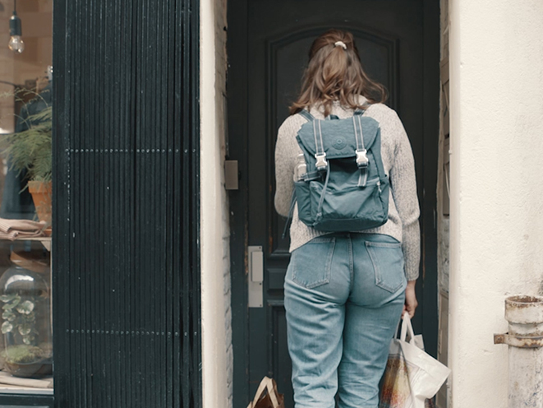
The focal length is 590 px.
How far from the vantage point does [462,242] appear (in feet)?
7.82

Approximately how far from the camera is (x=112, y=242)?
8.27 feet

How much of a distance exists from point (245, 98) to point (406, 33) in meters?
0.89

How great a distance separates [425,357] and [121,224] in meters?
1.40

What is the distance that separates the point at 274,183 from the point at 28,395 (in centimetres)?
152

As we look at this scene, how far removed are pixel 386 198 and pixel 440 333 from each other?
108 centimetres

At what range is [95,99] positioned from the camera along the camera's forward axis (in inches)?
100

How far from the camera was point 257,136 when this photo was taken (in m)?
3.09

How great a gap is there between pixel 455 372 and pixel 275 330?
3.31 ft

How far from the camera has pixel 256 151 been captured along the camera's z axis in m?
3.09

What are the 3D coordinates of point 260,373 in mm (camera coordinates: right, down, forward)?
(-56, 894, 3120)

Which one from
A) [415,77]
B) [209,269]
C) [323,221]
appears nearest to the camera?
[323,221]

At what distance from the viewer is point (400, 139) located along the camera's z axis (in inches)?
92.1

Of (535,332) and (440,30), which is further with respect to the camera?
(440,30)

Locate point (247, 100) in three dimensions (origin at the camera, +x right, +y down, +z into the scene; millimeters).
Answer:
(-122, -531, 3075)

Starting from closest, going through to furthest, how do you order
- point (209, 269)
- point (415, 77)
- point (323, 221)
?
point (323, 221)
point (209, 269)
point (415, 77)

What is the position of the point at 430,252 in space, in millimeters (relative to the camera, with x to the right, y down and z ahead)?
(820, 253, 3038)

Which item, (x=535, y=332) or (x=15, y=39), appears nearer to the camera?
(x=535, y=332)

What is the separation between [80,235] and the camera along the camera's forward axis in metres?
2.54

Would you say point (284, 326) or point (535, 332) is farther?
point (284, 326)

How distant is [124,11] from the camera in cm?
253

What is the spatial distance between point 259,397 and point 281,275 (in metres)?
0.70

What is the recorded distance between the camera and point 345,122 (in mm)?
2229
